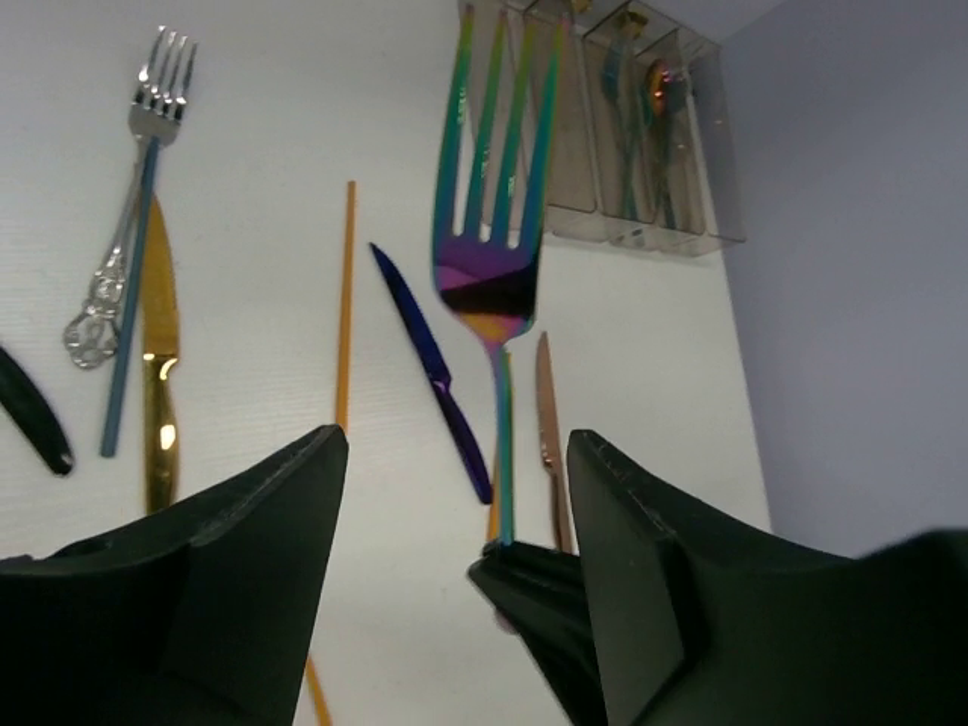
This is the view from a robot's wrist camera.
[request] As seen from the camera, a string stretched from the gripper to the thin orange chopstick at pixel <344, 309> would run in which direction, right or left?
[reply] left
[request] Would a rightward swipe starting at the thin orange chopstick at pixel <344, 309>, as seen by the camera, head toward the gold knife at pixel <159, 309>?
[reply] no
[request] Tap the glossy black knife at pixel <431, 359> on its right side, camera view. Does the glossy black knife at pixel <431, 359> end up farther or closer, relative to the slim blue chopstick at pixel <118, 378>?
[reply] closer
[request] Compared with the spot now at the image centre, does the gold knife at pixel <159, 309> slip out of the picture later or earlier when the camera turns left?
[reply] later
